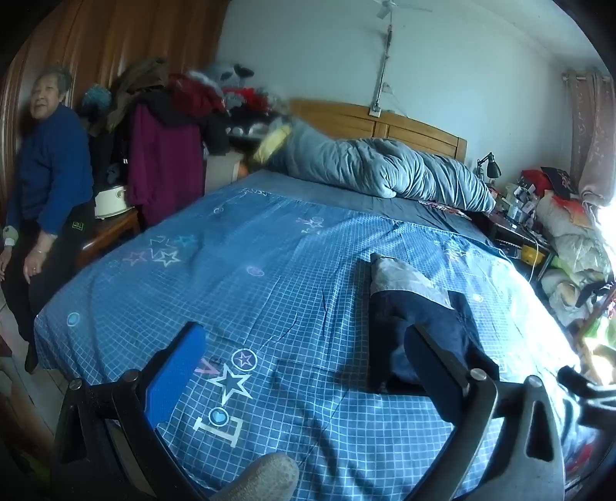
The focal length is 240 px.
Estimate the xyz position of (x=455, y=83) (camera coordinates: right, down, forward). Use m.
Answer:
(1.233, -1.423, 1.265)

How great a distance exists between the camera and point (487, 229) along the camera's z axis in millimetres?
1122

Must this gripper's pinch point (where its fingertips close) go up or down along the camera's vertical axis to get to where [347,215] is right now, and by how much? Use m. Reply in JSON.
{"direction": "up", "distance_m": 0.187}

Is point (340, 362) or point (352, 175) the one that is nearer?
point (340, 362)

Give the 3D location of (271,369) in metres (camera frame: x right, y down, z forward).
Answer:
(-0.053, 0.170, 0.316)

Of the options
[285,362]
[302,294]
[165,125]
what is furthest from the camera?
[165,125]

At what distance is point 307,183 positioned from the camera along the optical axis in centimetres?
126.1

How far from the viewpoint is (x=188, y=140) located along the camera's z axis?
0.98 m

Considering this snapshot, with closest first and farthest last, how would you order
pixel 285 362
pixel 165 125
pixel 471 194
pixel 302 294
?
pixel 285 362 < pixel 302 294 < pixel 165 125 < pixel 471 194

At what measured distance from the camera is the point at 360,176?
1.23 metres

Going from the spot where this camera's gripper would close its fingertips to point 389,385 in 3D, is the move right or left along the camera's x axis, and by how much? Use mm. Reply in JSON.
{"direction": "right", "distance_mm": 123}

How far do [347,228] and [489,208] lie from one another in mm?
1157

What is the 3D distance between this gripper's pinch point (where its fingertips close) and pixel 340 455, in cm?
23.7

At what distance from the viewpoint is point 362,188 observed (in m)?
1.25

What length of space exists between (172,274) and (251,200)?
1.692ft

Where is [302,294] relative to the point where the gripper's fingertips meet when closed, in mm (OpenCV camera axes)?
(-9, 47, 350)

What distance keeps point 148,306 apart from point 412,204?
1.36 m

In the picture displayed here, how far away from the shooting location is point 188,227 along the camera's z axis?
0.64 meters

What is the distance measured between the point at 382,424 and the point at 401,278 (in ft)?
1.11

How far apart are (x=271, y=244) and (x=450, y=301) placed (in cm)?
49.6

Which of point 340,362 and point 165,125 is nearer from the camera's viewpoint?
point 340,362

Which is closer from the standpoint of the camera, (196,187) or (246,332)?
(246,332)

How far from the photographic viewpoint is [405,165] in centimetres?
120.3

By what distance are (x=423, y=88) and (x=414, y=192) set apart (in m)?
1.02

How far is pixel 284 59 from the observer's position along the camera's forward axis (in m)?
1.52

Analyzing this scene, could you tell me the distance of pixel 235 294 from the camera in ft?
1.47

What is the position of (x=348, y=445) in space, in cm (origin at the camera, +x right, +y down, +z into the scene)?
(5.4, 24.7, 22.7)
